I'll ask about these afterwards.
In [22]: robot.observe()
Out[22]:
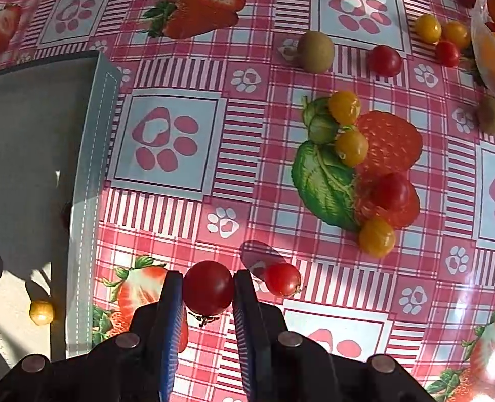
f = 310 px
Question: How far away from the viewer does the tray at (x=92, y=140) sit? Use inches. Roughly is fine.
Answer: 7 in

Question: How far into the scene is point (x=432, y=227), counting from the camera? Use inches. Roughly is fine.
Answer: 7 in

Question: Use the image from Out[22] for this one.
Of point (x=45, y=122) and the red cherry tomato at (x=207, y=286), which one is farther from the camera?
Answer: Point (x=45, y=122)

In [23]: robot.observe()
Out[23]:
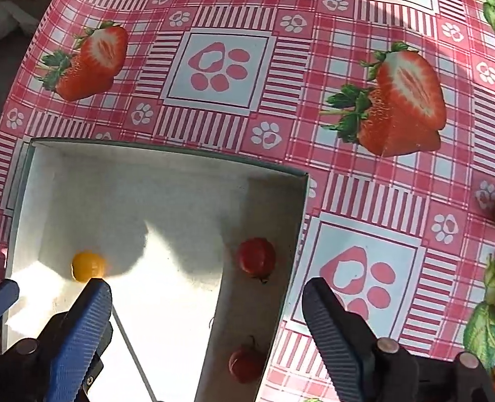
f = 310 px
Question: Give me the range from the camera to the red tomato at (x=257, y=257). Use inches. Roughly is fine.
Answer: 7 in

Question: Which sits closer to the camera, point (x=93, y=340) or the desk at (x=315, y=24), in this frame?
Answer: Point (x=93, y=340)

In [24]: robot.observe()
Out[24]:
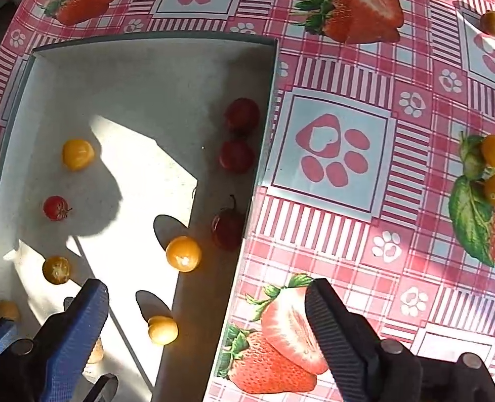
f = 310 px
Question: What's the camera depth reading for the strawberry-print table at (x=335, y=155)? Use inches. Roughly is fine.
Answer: 7 in

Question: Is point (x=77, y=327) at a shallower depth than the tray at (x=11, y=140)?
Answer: Yes

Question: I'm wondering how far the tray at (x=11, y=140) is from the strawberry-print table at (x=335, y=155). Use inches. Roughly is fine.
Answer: 10 in

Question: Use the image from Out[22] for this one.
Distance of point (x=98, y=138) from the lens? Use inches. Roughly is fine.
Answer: 7 in

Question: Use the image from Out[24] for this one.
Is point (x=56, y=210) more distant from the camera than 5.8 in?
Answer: Yes

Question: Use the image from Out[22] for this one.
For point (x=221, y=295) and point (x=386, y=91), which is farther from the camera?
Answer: Point (x=386, y=91)

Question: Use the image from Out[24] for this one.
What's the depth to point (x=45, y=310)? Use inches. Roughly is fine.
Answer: 8 in

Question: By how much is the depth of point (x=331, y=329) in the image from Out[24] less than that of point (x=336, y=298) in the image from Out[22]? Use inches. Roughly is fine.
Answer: 3 in

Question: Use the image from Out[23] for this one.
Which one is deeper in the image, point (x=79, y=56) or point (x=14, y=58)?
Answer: Point (x=14, y=58)

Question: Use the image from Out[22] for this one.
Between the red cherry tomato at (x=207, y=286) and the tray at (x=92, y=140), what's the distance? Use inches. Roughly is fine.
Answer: 5 in

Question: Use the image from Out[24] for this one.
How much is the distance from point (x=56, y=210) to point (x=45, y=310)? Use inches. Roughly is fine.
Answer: 4 in

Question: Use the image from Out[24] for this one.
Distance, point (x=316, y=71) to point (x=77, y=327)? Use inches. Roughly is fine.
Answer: 8 in

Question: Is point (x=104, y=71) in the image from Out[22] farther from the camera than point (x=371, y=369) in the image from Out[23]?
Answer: Yes

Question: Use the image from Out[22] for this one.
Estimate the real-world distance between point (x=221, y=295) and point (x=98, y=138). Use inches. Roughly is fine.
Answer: 5 in

